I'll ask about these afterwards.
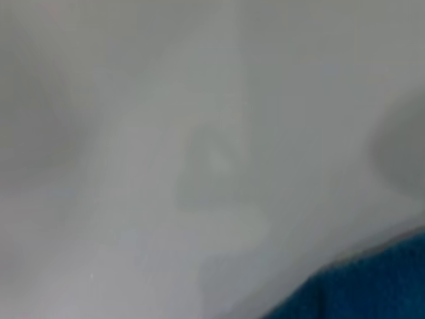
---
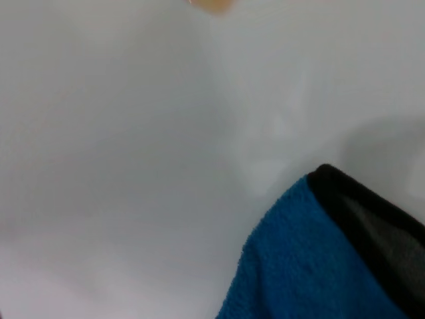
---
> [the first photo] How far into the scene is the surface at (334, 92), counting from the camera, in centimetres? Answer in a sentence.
The distance between the camera and the surface at (334, 92) comes out to 17.4 cm.
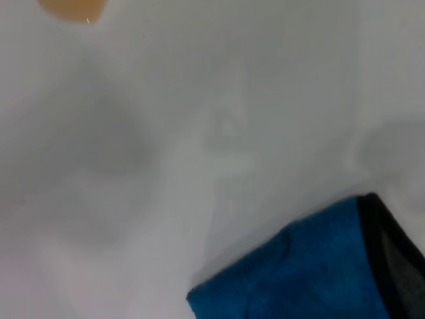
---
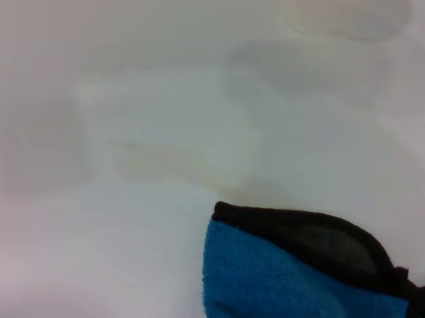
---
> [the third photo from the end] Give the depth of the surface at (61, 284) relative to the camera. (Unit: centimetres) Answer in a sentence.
The range from the camera to the surface at (61, 284) is 18.8 cm.
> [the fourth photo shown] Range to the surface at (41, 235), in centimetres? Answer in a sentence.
The distance from the camera to the surface at (41, 235) is 19.4 cm.
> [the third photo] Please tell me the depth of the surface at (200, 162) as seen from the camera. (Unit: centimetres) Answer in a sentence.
The surface at (200, 162) lies at roughly 21.0 cm from the camera.
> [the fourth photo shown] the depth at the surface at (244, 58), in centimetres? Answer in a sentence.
Along the camera's viewing axis, the surface at (244, 58) is 24.1 cm out.
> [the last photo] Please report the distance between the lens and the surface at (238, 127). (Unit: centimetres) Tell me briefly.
The surface at (238, 127) sits 22.4 cm from the camera.
